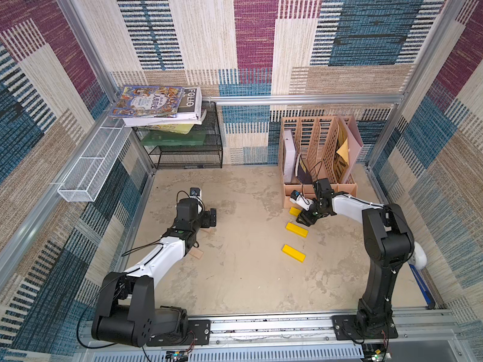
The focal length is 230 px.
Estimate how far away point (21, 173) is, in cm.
56.5
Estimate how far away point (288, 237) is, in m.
0.97
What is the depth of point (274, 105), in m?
1.01
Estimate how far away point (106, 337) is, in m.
0.42
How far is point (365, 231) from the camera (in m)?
0.57
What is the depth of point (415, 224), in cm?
94.8
